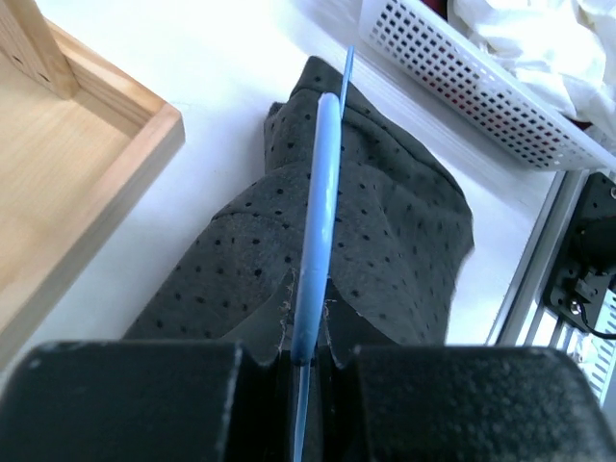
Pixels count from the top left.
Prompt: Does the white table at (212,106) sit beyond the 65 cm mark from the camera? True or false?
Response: False.

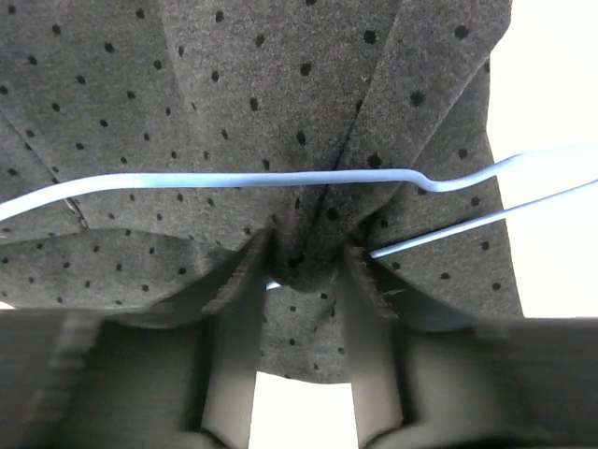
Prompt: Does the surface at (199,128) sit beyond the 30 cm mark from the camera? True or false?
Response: False.

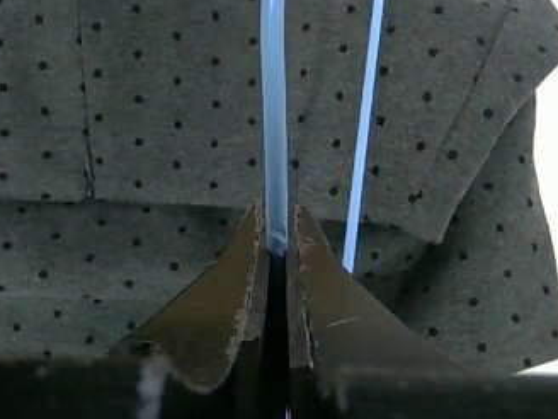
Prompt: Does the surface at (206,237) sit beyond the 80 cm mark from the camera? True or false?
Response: False.

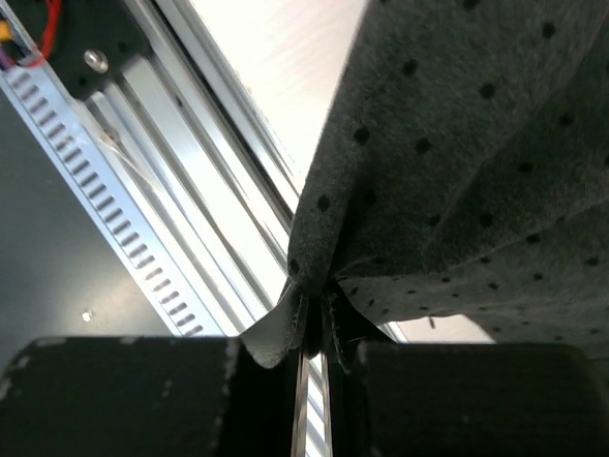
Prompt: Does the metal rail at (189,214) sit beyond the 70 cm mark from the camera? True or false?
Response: False.

